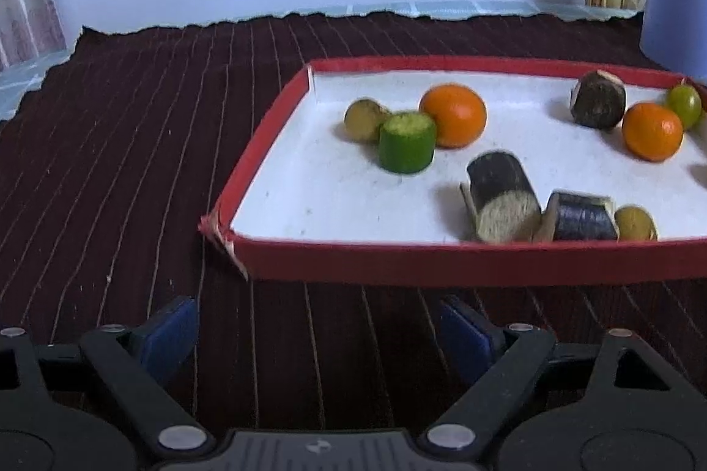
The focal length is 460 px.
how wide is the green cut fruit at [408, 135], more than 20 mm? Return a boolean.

True

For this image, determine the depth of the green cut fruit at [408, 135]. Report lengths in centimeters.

25.0 cm

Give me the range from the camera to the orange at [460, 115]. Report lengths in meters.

0.262 m

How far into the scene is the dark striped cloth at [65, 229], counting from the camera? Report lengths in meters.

0.257 m

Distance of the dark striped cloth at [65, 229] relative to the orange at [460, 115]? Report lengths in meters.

0.253 m

